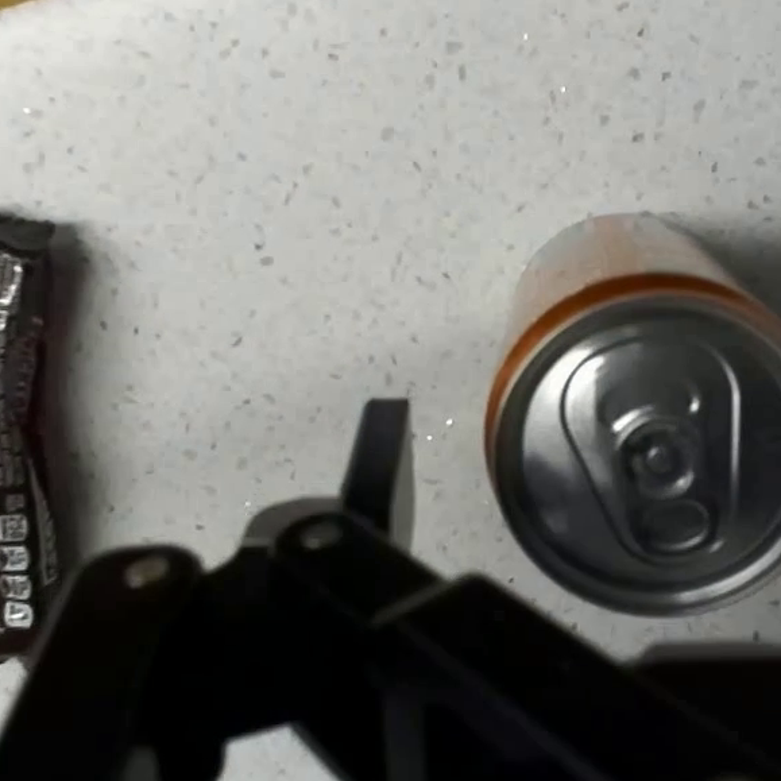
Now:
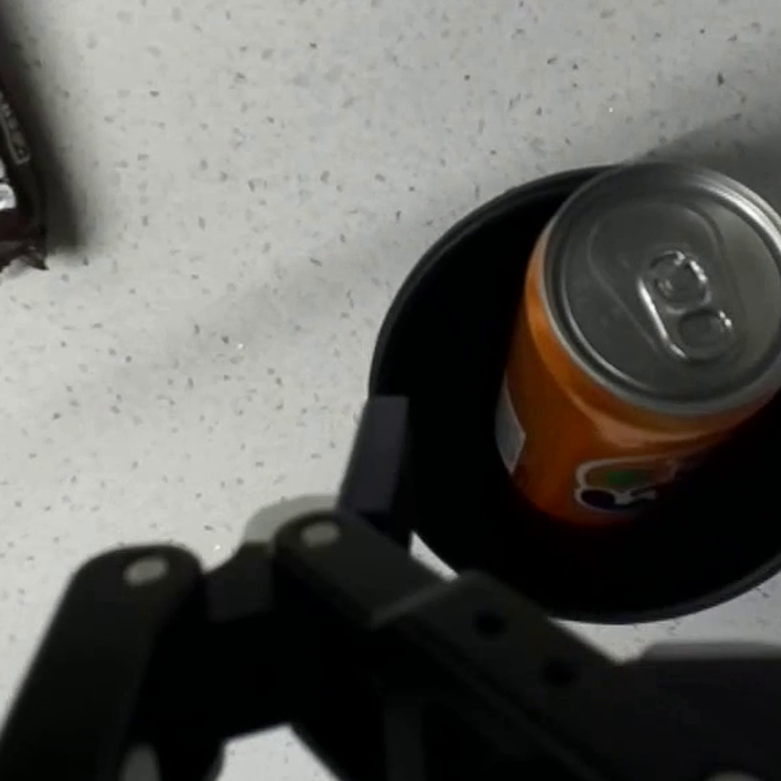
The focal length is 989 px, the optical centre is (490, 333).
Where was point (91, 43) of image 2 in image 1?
[149, 470]
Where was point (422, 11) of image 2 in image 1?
[481, 514]
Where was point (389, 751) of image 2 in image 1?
on the gripper
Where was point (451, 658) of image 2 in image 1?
on the gripper
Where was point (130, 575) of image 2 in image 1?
on the gripper
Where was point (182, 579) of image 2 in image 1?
on the gripper
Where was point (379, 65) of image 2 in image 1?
hidden
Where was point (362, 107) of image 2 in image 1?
hidden
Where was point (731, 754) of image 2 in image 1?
on the gripper
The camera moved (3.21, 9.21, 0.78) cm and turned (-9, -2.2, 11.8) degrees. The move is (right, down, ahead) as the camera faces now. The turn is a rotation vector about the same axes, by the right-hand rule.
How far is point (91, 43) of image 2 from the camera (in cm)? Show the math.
Match in image 1: (149, 470)
Lens distortion: small
Without the rotation = (149, 470) rotated by (9, 2.2, -11.8) degrees = (214, 375)
Shift in y = 375 - 43 = 332 px
Pixels from centre = 375 - 333 = 42 px
Depth = (focal length × move down - pixels from centre × move ahead) / shift = (989 × 9.21 - 42 × 0.78) / 332 = (9108.69 - 32.76) / 332 = 9075.93 / 332 = 27.3 cm
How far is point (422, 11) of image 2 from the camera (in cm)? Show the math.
Match in image 1: (481, 514)
Lens distortion: small
Without the rotation = (481, 514) rotated by (9, 2.2, -11.8) degrees = (539, 352)
Shift in y = 352 - 11 = 341 px
Pixels from centre = 352 - 333 = 19 px
Depth = (focal length × move down - pixels from centre × move ahead) / shift = (989 × 9.21 - 19 × 0.78) / 341 = (9108.69 - 14.82) / 341 = 9093.87 / 341 = 26.7 cm
